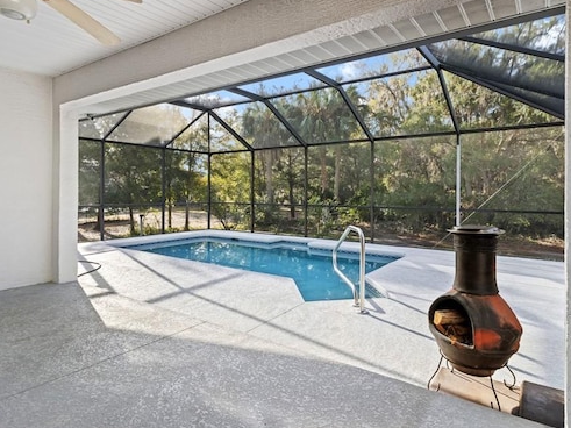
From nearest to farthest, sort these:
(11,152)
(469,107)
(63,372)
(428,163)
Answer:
(63,372), (11,152), (469,107), (428,163)

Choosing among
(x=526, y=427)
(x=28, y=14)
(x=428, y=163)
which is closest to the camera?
(x=526, y=427)

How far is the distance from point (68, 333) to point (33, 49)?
2.80m

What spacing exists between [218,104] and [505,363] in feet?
27.6

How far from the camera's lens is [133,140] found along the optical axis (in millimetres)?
9392

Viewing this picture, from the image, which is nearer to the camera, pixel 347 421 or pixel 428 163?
pixel 347 421

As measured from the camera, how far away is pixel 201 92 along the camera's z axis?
5671 millimetres

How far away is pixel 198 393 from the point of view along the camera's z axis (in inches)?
83.0

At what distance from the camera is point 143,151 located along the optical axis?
386 inches

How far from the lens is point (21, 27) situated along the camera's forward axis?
3234mm

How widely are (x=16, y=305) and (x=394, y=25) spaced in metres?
4.42

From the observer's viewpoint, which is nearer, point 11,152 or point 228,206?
point 11,152

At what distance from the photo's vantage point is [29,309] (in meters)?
3.64

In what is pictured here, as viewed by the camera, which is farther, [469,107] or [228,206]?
[228,206]

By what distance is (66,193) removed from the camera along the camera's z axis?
469 cm

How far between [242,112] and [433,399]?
884 cm

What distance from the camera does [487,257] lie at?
1.98 meters

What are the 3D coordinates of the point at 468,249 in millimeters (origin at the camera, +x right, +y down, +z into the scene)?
(1074, 207, 2005)

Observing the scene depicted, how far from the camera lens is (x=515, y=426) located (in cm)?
170

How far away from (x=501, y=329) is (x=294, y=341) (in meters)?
1.55

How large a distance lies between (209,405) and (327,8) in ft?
8.01

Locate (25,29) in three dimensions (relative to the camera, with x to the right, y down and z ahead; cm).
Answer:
(-228, -163, 328)

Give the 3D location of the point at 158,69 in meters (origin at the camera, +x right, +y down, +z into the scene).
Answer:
(-1.16, -1.34, 3.33)
